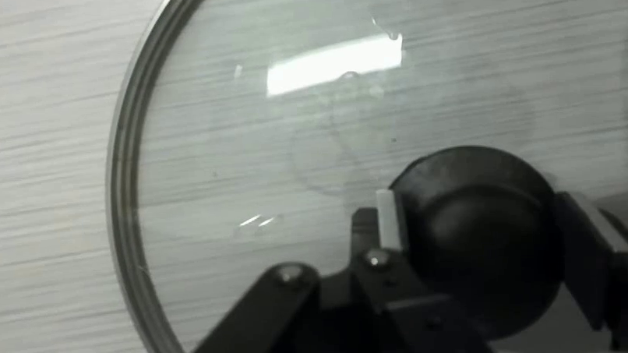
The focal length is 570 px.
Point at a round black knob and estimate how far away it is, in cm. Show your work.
Position in the image: (476, 253)
Opposite edges: (462, 146), (507, 336)
Apparent size = √((507 - 462)² + (336 - 146)²) = 195 px
True size ≈ 5.6 cm
Depth = focal length · true size / apparent size = 570 · 5.6 / 195 = 16.4 cm
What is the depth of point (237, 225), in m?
0.215
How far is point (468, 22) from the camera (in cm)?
19.7
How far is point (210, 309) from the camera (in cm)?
22.3
